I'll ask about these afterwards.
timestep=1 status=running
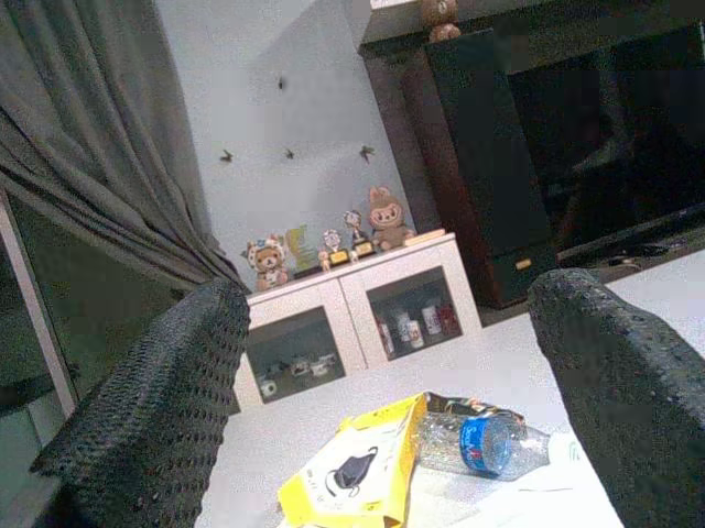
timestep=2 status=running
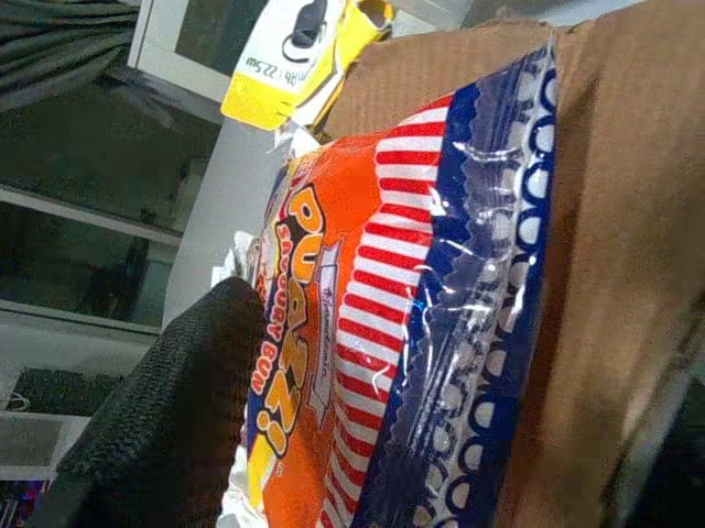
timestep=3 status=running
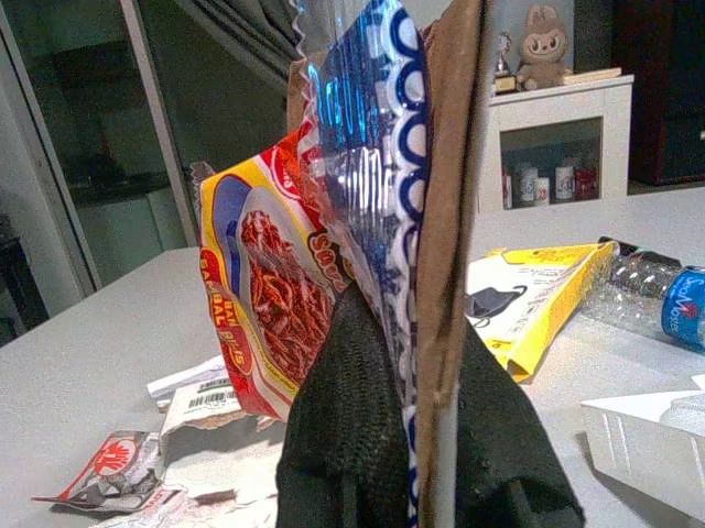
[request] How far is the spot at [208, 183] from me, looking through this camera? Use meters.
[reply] The spot at [208, 183] has a depth from the camera of 0.143 m.
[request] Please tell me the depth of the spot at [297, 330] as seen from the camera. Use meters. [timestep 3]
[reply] In camera coordinates, the spot at [297, 330] has a depth of 0.139 m.
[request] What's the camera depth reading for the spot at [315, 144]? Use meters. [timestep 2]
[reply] Measured from the camera, the spot at [315, 144] is 0.215 m away.
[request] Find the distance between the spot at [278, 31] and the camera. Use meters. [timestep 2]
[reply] The depth of the spot at [278, 31] is 0.291 m.
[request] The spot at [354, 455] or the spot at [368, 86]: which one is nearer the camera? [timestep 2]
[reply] Of the spot at [368, 86] and the spot at [354, 455], the one nearer the lens is the spot at [354, 455].
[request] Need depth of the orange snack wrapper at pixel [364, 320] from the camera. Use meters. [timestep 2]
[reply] The photo places the orange snack wrapper at pixel [364, 320] at a depth of 0.080 m.
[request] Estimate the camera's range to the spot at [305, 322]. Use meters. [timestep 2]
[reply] The spot at [305, 322] has a depth from the camera of 0.105 m.
